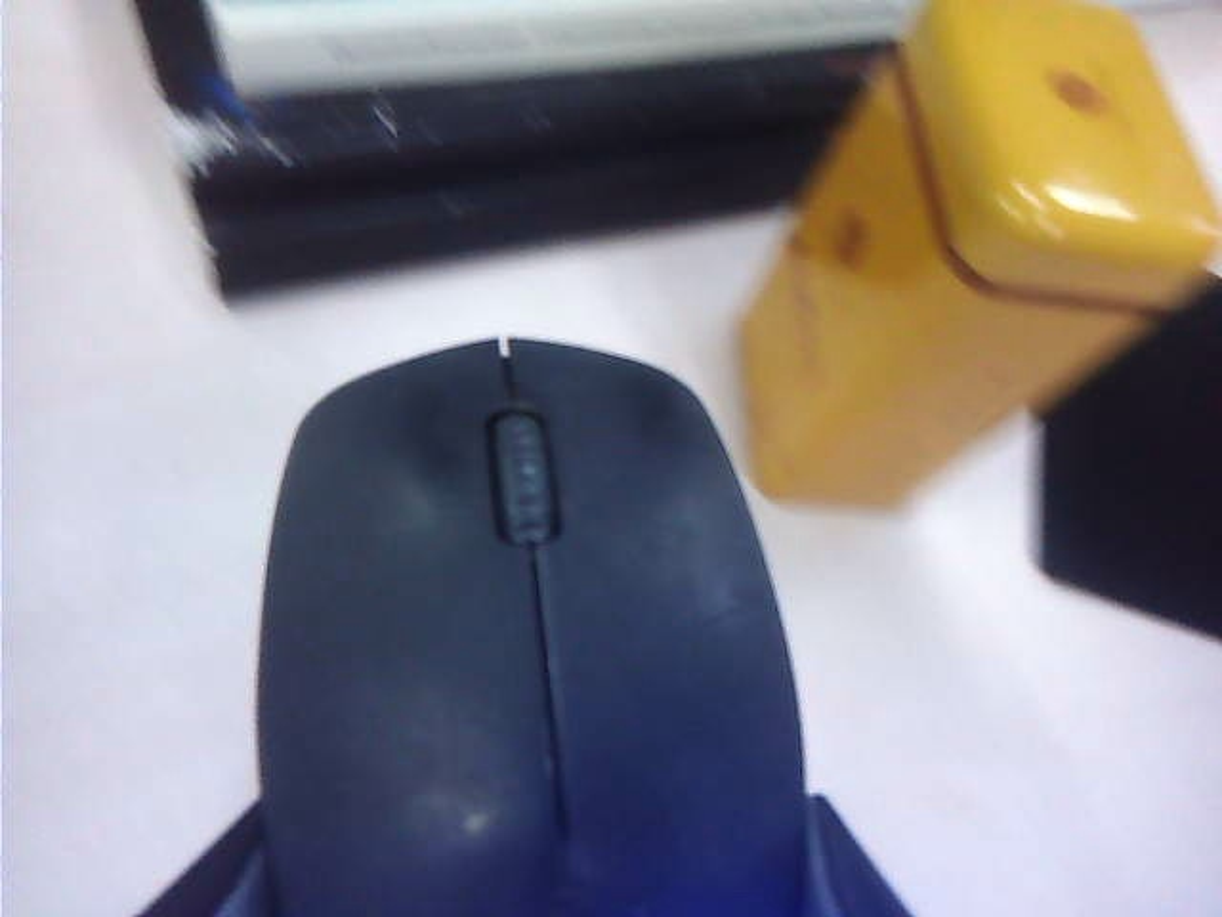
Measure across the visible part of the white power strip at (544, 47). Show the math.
Physical span ~ 20.5 cm
Edge pixels: (220, 47), (829, 47)
Span in pixels = 829 - 220 = 609 px
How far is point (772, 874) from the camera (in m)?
0.090
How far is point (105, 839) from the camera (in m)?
0.199
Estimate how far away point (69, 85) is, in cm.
29.4
